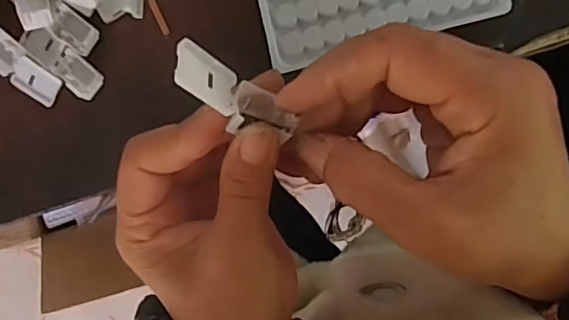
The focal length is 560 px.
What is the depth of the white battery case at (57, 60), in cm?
33.1
